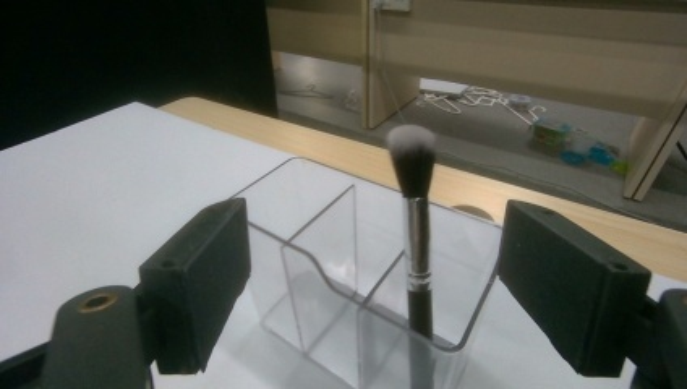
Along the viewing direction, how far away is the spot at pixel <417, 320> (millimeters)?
In this image, the depth of the spot at pixel <417, 320> is roughly 142 millimeters.
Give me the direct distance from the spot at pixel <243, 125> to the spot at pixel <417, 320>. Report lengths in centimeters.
The distance separating the spot at pixel <243, 125> and the spot at pixel <417, 320> is roughly 44.8 centimeters.
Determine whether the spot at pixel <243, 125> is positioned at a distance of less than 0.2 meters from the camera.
No
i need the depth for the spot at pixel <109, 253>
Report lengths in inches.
The spot at pixel <109, 253> has a depth from the camera of 11.7 inches.
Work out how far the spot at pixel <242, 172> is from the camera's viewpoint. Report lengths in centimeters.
The distance from the camera to the spot at pixel <242, 172> is 38.8 centimeters.
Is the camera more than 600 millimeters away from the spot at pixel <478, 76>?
Yes
